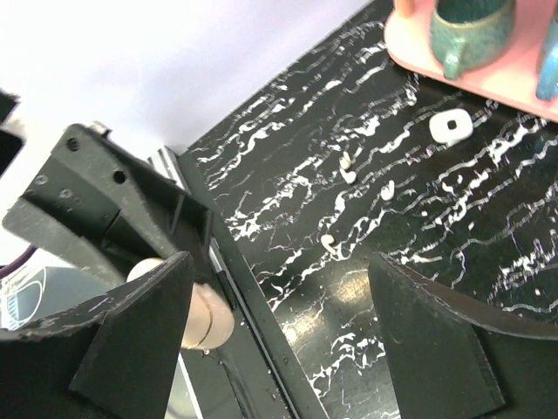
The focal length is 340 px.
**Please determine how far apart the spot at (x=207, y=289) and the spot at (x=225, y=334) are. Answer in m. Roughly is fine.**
About 0.02 m.

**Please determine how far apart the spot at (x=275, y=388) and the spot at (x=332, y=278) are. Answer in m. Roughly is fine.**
About 0.17 m.

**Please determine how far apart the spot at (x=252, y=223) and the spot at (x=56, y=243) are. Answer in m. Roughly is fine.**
About 0.39 m.

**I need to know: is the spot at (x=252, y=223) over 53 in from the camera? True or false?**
False.

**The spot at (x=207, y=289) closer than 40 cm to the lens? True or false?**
True.

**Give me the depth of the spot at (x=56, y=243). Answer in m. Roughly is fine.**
It's roughly 0.19 m from the lens.

